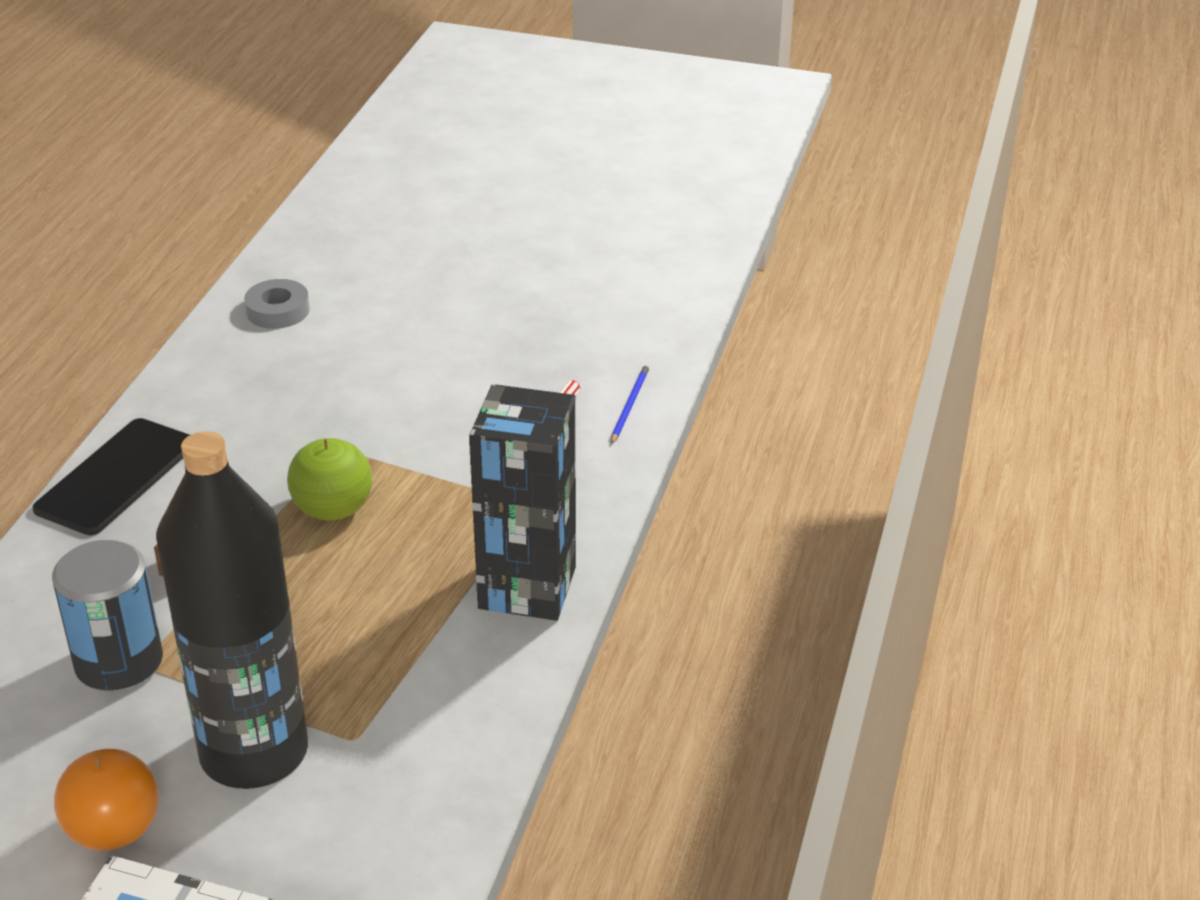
The distance between the lens and the phone at pixel [112, 477] is 174 centimeters.
As for the spot at [681, 808] and the pen at pixel [629, 403], the farther away is the spot at [681, 808].
Subtracting the depth of the bottle at pixel [232, 621] from that of the spot at [1068, 427] gives 164 centimeters.
The Euclidean distance from the spot at [179, 109] to the phone at pixel [112, 477] measures 225 centimeters.
The direct distance between the pen at pixel [629, 403] and the spot at [479, 500] works out to 34 centimeters.
Of the spot at [171, 691] and the spot at [497, 60], the one farther from the camera is the spot at [497, 60].
Seen from the camera, of the spot at [178, 605] and the spot at [179, 109] the further one is the spot at [179, 109].
The Euclidean distance from the spot at [681, 808] to the bottle at pixel [232, 621] measures 113 centimeters.
